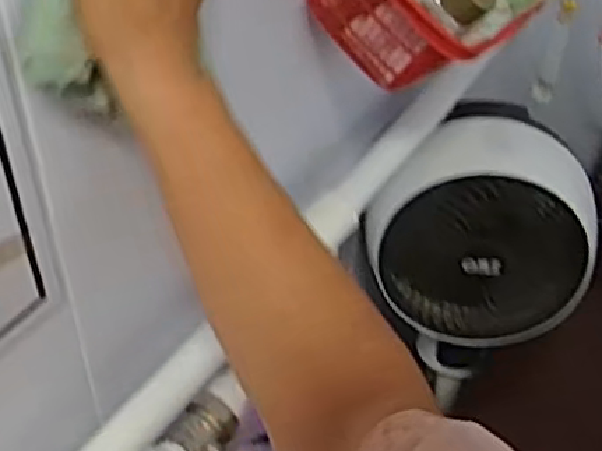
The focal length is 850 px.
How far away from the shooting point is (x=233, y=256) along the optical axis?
432mm

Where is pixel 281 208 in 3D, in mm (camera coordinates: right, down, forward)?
(-10, -9, 439)

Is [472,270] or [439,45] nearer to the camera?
[439,45]

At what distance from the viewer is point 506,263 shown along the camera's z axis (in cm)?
88.7

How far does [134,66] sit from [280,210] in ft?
0.332

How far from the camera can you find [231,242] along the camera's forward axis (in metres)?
0.431

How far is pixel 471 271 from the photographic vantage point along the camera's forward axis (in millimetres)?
883

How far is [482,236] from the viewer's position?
34.63 inches

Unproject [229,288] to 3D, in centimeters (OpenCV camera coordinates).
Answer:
(-3.6, 3.2, 43.7)

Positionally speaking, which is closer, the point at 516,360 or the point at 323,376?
the point at 323,376

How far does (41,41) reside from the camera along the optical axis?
1.344 feet

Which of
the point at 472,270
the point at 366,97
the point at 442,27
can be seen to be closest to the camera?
the point at 442,27

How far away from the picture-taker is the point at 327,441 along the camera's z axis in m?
0.433

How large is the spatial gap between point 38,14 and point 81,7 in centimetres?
2.0

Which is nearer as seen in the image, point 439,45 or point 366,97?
point 439,45

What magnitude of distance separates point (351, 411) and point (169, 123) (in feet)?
0.554

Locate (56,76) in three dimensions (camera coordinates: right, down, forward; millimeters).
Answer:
(-119, -73, 417)

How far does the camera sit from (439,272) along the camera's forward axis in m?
0.916

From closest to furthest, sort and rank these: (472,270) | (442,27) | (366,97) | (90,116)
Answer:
(90,116) → (442,27) → (366,97) → (472,270)

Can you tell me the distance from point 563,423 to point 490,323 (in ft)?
0.423

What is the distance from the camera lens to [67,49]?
16.27 inches

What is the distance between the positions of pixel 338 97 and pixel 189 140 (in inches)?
14.94

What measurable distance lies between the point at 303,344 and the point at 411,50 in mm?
263
